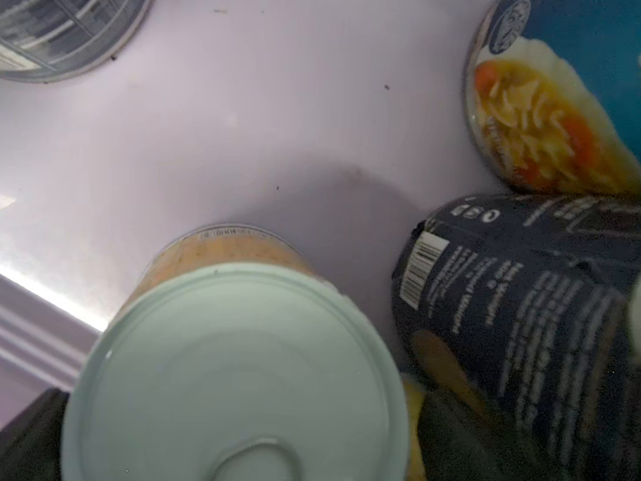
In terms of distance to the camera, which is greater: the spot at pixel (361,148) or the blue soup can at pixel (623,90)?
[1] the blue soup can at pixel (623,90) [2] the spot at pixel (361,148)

2

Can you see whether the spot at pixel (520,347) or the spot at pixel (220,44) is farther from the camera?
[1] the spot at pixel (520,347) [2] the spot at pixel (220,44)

2

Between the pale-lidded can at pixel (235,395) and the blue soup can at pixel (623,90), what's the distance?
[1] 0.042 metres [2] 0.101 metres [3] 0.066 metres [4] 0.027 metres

2

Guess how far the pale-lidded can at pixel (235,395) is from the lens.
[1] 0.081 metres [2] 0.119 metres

1

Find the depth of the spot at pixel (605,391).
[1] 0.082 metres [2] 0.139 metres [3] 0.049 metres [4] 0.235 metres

1

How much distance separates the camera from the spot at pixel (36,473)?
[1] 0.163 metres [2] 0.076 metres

2

